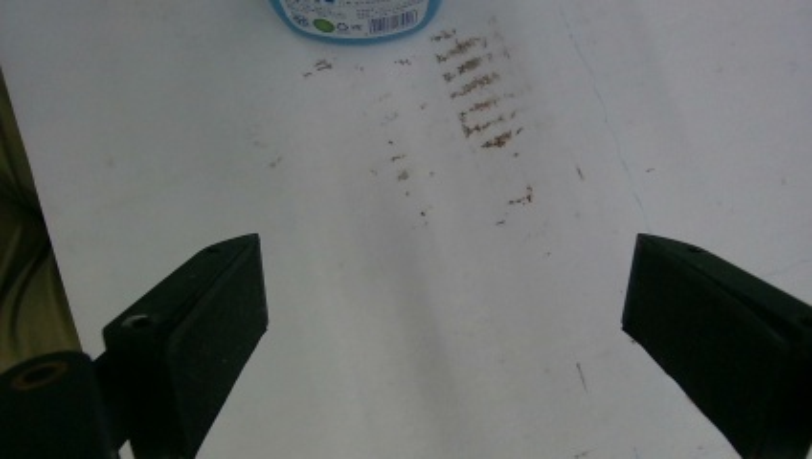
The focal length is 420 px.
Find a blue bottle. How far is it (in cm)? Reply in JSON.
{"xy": [336, 21], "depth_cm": 20.9}
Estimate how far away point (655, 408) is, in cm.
21.6
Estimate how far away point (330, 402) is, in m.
0.21
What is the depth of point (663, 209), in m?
0.23
